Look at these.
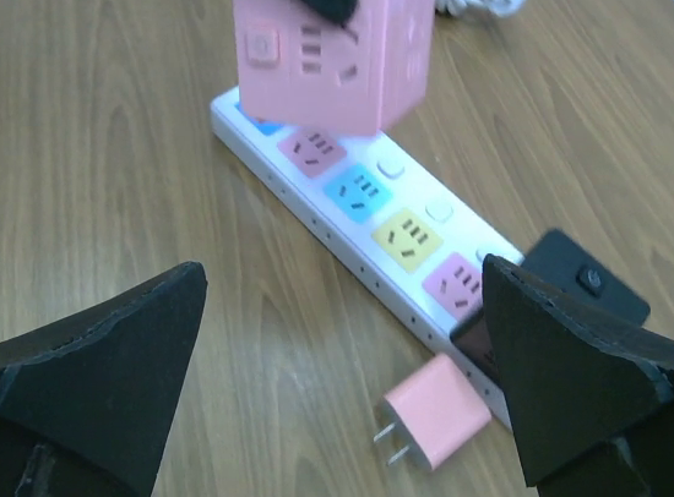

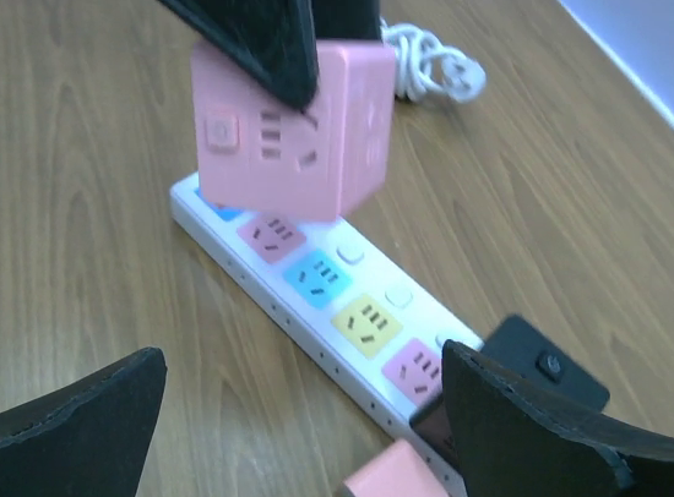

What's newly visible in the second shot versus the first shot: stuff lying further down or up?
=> Up
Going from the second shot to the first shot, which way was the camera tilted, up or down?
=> Down
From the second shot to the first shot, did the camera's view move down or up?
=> Down
